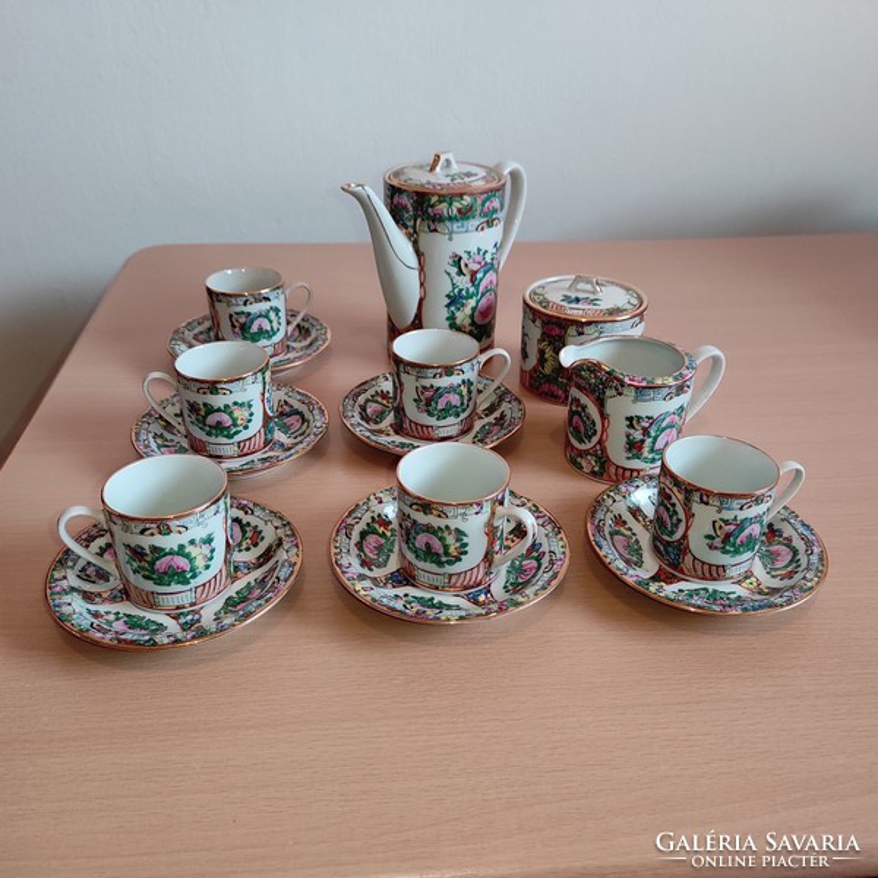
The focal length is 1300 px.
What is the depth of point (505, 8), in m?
1.126
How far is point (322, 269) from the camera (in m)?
1.092
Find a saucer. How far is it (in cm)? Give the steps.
Pixel: (180, 627)
Edge pixels: (54, 618), (300, 559)
Size in pixels = √((300 − 54)² + (618 − 559)²) = 253 px
Actual size ≈ 12.9 cm
Depth = focal length × actual size / size in pixels = 1300 × 12.9 / 253 = 66.3 cm
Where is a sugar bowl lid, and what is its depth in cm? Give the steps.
Pixel: (586, 299)
Edge pixels: (524, 294), (646, 303)
Size in pixels = √((646 − 524)² + (303 − 294)²) = 122 px
Actual size ≈ 7.9 cm
Depth = focal length × actual size / size in pixels = 1300 × 7.9 / 122 = 84.2 cm
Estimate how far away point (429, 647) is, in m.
0.644
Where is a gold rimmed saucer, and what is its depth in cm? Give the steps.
Pixel: (426, 606)
Edge pixels: (329, 559), (564, 574)
Size in pixels = √((564 − 329)² + (574 − 559)²) = 235 px
Actual size ≈ 12.3 cm
Depth = focal length × actual size / size in pixels = 1300 × 12.3 / 235 = 68.0 cm
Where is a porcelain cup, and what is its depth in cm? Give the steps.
Pixel: (163, 531)
Edge pixels: (151, 609), (173, 455)
Size in pixels = √((173 − 151)² + (609 − 455)²) = 156 px
Actual size ≈ 7.8 cm
Depth = focal length × actual size / size in pixels = 1300 × 7.8 / 156 = 65.0 cm
